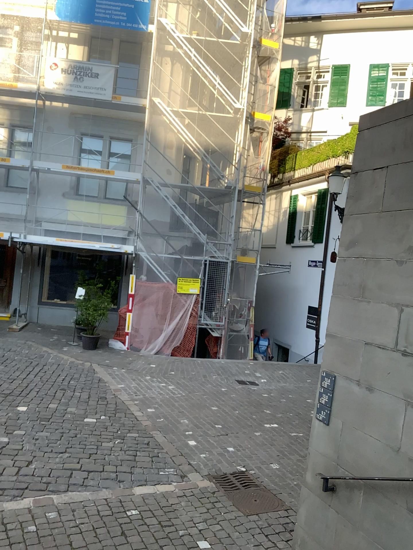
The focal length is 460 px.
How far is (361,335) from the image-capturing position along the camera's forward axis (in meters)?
3.05

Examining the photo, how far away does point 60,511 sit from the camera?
4.09m

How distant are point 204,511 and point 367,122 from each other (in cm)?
365

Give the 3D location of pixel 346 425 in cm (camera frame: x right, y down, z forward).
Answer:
(94, 105, 308)

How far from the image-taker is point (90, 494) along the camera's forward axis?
4426 mm

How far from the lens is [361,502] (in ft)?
9.41

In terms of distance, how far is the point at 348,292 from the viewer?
126 inches

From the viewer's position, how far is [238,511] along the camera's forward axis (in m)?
4.36

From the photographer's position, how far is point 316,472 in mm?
3316

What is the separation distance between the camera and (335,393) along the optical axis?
3225 mm

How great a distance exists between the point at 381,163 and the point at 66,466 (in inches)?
168

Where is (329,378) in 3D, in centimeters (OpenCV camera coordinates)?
(89, 79, 331)

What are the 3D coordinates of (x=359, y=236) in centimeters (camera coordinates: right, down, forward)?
(106, -23, 319)

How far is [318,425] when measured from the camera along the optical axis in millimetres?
3371
